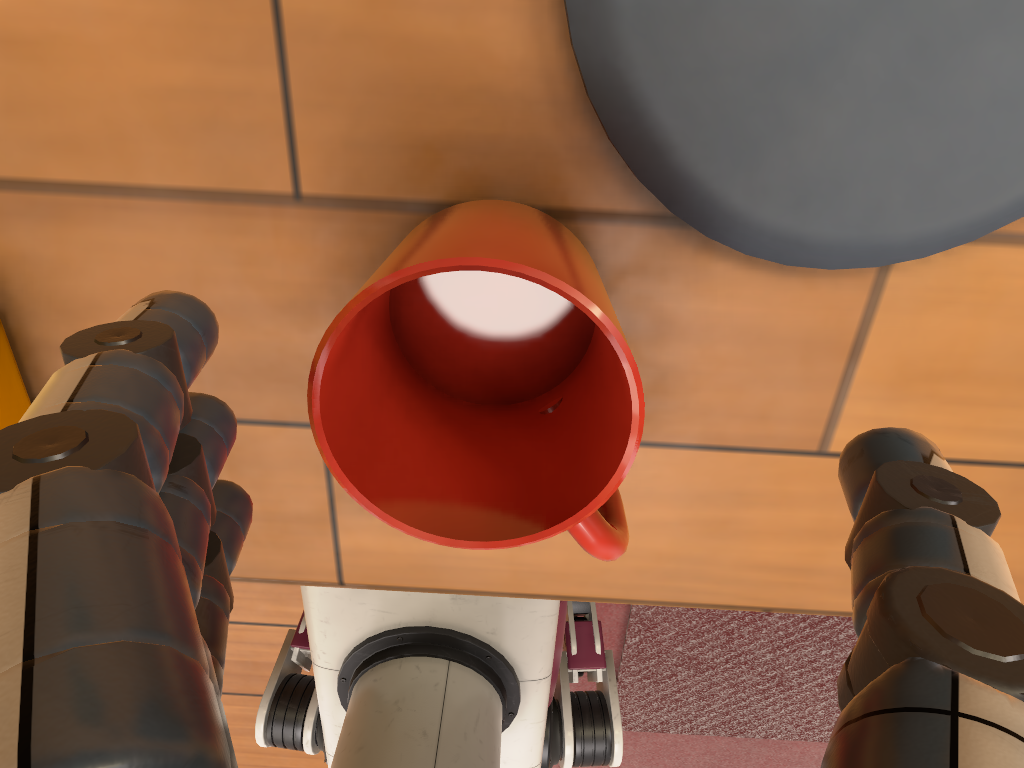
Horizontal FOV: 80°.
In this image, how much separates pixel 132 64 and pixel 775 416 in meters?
0.254

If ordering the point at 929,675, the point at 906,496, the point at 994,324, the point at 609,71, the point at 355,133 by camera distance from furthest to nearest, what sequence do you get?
the point at 994,324, the point at 355,133, the point at 609,71, the point at 906,496, the point at 929,675

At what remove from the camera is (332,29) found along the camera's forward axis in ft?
0.605

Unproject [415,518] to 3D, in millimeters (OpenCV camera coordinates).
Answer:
(-27, 38, 173)

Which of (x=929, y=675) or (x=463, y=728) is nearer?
(x=929, y=675)

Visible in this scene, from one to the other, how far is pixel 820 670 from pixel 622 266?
150.5cm

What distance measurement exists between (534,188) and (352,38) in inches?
2.79

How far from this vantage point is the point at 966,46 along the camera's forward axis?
0.164 m

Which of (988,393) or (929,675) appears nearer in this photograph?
(929,675)

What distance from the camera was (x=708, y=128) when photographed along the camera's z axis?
0.576ft

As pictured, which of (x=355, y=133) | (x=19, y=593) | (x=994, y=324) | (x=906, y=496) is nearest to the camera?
(x=19, y=593)

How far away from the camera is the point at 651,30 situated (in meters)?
0.165

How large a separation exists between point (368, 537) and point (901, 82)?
0.833ft

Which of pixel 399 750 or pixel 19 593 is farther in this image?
pixel 399 750

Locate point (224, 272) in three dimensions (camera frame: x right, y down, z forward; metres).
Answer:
(-0.104, -0.040, 0.221)

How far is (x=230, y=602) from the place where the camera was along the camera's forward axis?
0.418ft

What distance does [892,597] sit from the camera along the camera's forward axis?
8.4 centimetres

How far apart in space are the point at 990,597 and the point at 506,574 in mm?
219

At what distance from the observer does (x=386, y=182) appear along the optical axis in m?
0.204

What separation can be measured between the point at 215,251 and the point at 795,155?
193mm

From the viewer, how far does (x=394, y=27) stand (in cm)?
18.4

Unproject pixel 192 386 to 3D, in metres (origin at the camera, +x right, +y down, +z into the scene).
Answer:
(-0.127, 0.001, 0.243)

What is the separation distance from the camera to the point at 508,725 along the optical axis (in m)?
0.674
